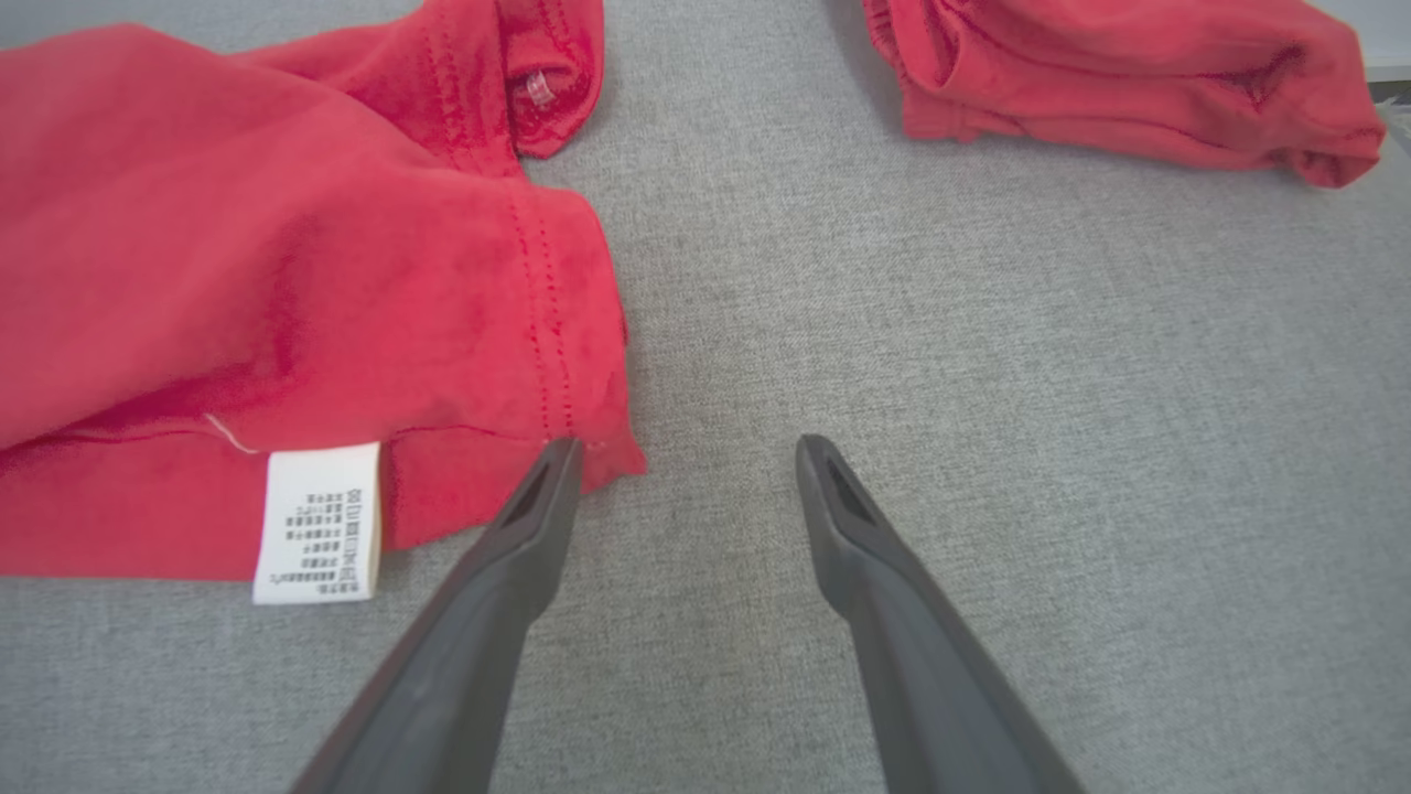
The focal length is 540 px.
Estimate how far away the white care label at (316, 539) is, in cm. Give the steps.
True span ≈ 3.2 cm
Endpoints: (316, 451), (316, 603)
Span in the image = 603 - 451 = 152 px
Depth = focal length × true span / span in the image = 540 × 3.2 / 152 = 11.4 cm
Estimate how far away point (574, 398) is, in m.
0.112
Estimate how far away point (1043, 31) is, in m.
0.127
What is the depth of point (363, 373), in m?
0.114
